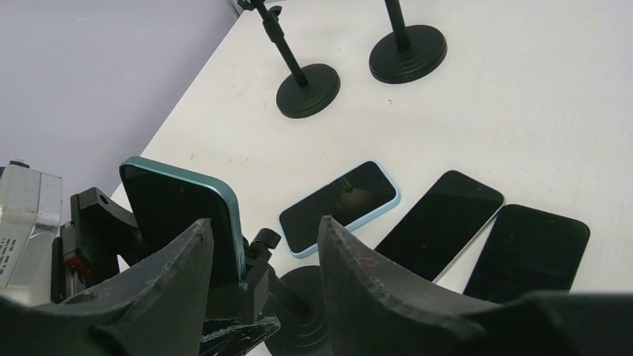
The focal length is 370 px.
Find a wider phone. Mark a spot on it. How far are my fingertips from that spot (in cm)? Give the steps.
Where the fingertips would meet: pixel (266, 225), depth ≈ 14.9 cm
Wider phone: pixel (434, 232), depth ≈ 39.5 cm
Forward = object depth - fingertip depth = 39.5 - 14.9 = 24.6 cm
Right of the fingertips ≈ 17.7 cm
Down from the fingertips ≈ 3.8 cm
Total distance = √(forward² + right² + down²) = √(24.6² + 17.7² + 3.8²) = 30.5 cm
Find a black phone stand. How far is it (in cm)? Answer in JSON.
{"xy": [409, 52], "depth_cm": 54.8}
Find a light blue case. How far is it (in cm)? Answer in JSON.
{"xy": [382, 209], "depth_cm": 43.9}
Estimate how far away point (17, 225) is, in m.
0.181
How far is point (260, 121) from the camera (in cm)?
65.7
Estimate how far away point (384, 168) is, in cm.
47.7
